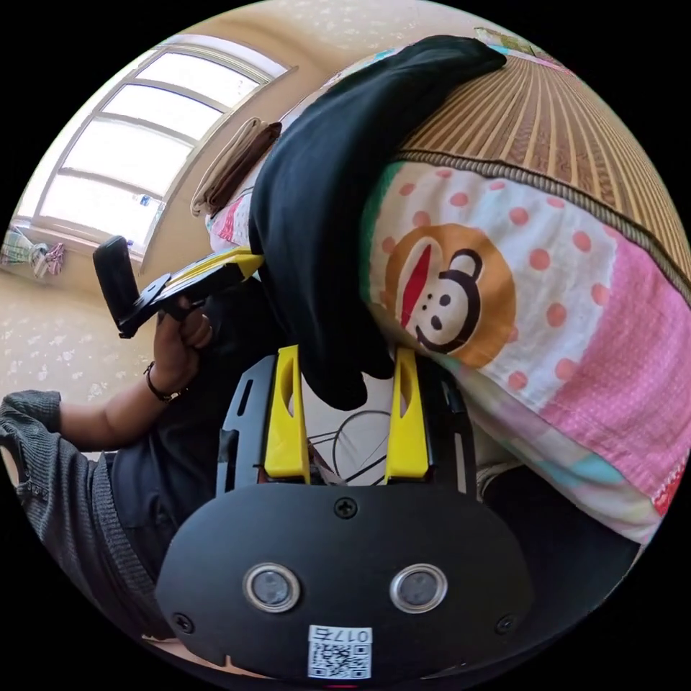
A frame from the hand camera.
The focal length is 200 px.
Query: How far do you reckon the surface at [225, 198] is from the surface at [206, 199]?
Result: 8.1 cm
Query: Would you say the surface at [376, 501] is behind the surface at [216, 202], depth-wise, from the camera's view? True or false?
Result: False
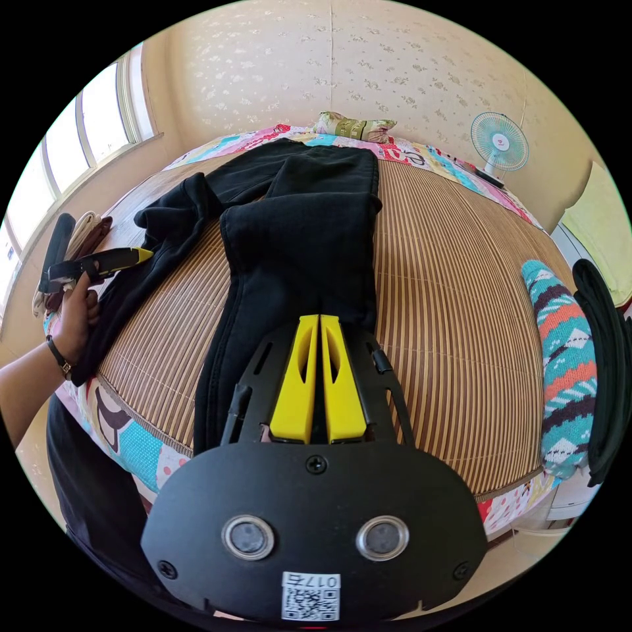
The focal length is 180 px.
Query: How far do you reckon the surface at [421, 318] is from the surface at [178, 392]?
Result: 30.2 cm
Query: Would you say the surface at [212, 200] is behind the surface at [444, 275], depth-wise, from the camera's view? True or false?
Result: True
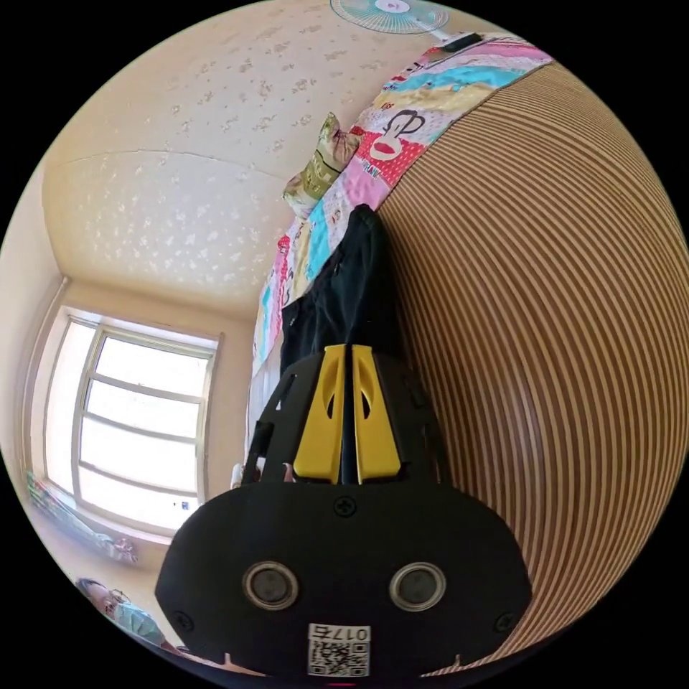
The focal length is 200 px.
Query: How far do you reckon the surface at [489, 363] is from the surface at [453, 306]?
Result: 8.1 cm
Query: Would you say the surface at [185, 228] is behind the surface at [453, 306], depth-wise, from the camera's view? True or false?
Result: True
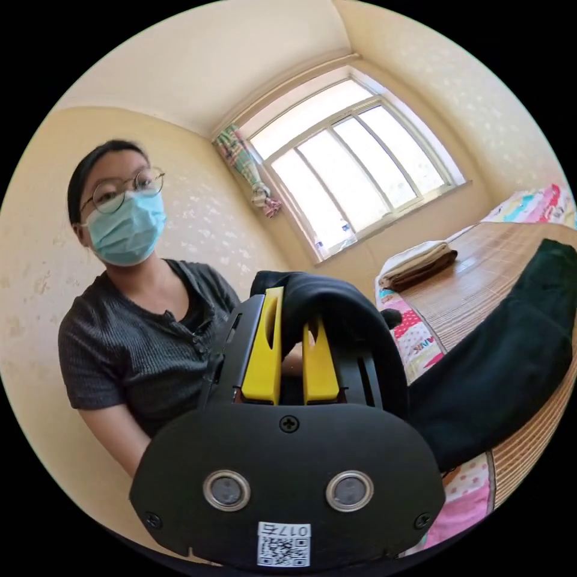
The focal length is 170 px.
Query: How far do you reckon the surface at [222, 161] is from the surface at [167, 326]?
Result: 263.4 cm
Query: Would you say the surface at [143, 342] is behind the surface at [166, 187], depth-wise, from the camera's view? True or false?
Result: False
